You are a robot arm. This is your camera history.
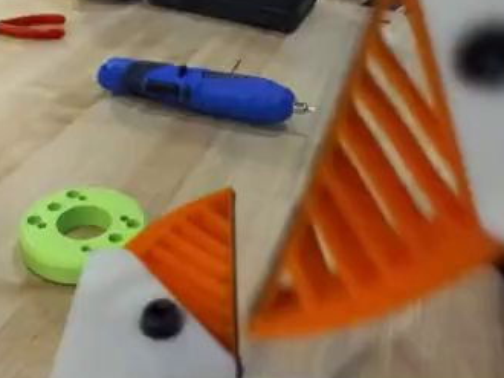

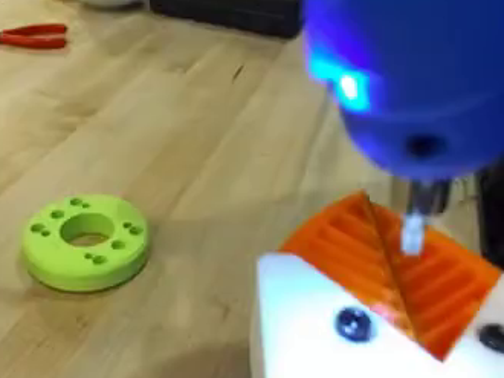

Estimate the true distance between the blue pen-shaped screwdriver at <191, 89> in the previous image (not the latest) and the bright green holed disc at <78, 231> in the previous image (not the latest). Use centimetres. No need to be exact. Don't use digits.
Twenty-one centimetres
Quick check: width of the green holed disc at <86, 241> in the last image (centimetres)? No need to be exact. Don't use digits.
Eight centimetres
